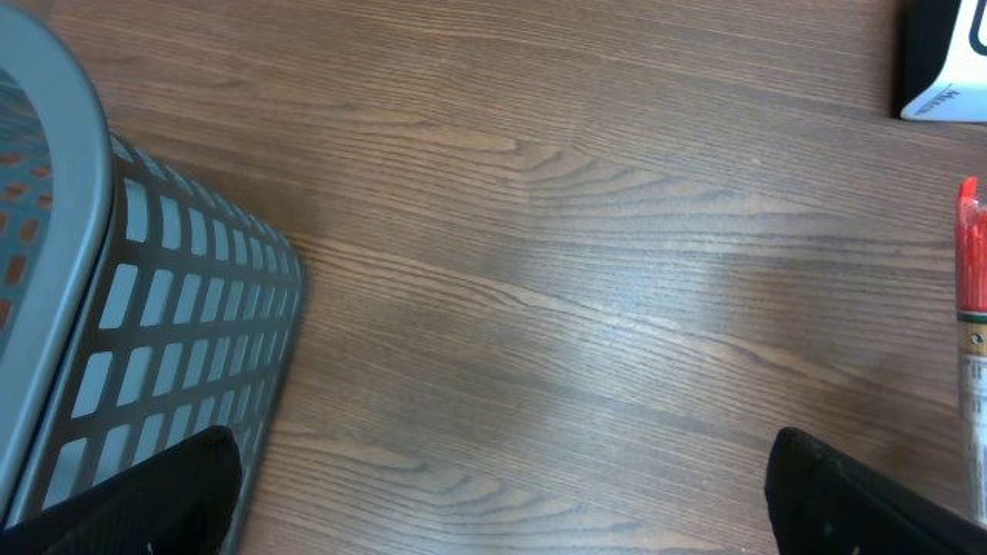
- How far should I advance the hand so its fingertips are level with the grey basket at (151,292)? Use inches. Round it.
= 5
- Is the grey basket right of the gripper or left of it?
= left
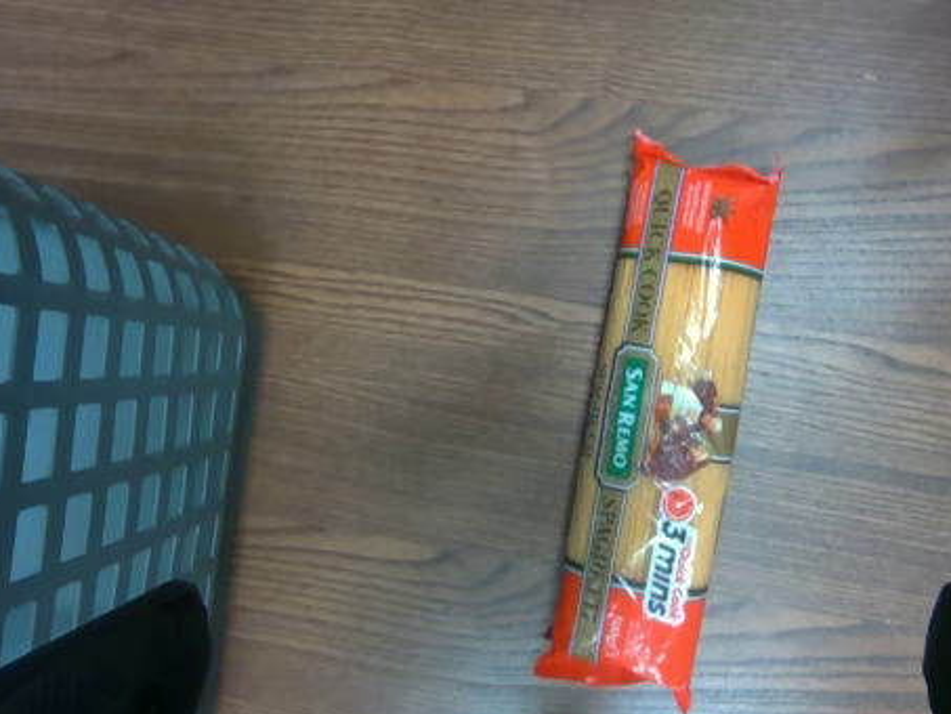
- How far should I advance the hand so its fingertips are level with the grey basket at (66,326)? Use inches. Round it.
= 6
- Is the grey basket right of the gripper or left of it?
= left
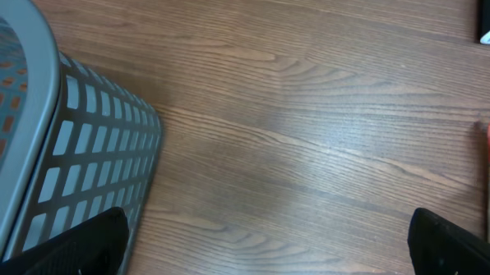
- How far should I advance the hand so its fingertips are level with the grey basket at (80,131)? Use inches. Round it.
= 5
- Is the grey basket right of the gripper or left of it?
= left
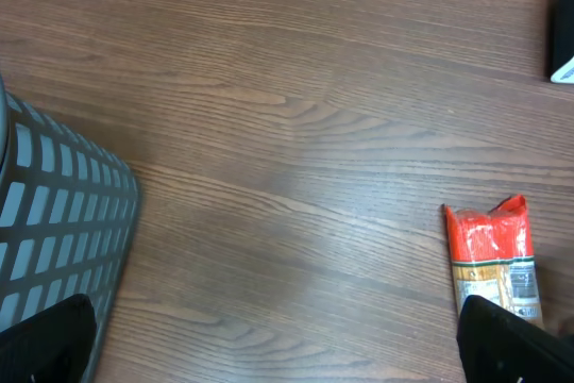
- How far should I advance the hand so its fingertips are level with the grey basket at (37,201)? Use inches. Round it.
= 5
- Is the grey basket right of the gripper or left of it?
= left
